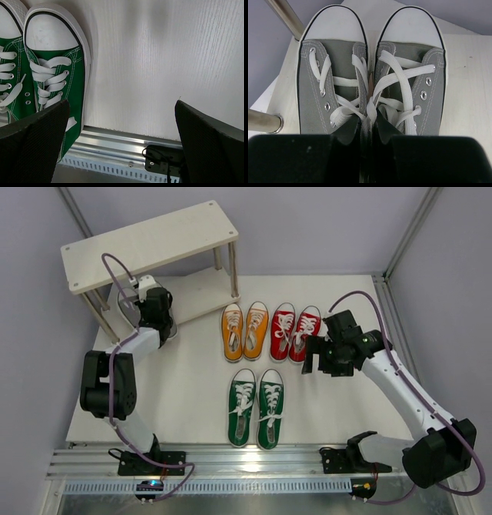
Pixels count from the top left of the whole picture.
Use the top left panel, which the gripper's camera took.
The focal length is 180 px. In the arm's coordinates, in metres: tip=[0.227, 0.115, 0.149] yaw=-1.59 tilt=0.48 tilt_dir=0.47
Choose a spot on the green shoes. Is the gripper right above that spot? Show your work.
Green shoes: at (47, 72)
Where the gripper would land: (144, 54)
Error right in the picture ≈ -0.125 m
Error up in the picture ≈ -0.016 m
Picture right, in the arm's axes = (cos(yaw), sin(yaw)) = (cos(-1.59), sin(-1.59)) = (-0.019, -1.000)
Picture up, in the arm's axes = (-sin(yaw), cos(yaw)) = (1.000, -0.019)
Move = error right × picture right + error up × picture up = -0.125 × (-0.019, -1.000) + (-0.016) × (1.000, -0.019) = (-0.014, 0.125) m
Goal = tip + move = (0.227, 0.115) + (-0.014, 0.125) = (0.213, 0.240) m
Distance to move = √((-0.014)² + 0.125²) = 0.126 m
Lined up (within 0.02 m)? 0.126 ≥ 0.02, so no
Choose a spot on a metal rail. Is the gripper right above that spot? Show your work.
Metal rail: at (115, 140)
Where the gripper would land: (144, 54)
Error right in the picture ≈ -0.049 m
Error up in the picture ≈ -0.191 m
Picture right, in the arm's axes = (cos(yaw), sin(yaw)) = (cos(-1.59), sin(-1.59)) = (-0.019, -1.000)
Picture up, in the arm's axes = (-sin(yaw), cos(yaw)) = (1.000, -0.019)
Move = error right × picture right + error up × picture up = -0.049 × (-0.019, -1.000) + (-0.191) × (1.000, -0.019) = (-0.190, 0.053) m
Goal = tip + move = (0.227, 0.115) + (-0.190, 0.053) = (0.037, 0.168) m
Distance to move = √((-0.190)² + 0.053²) = 0.197 m
Lined up (within 0.02 m)? 0.197 ≥ 0.02, so no
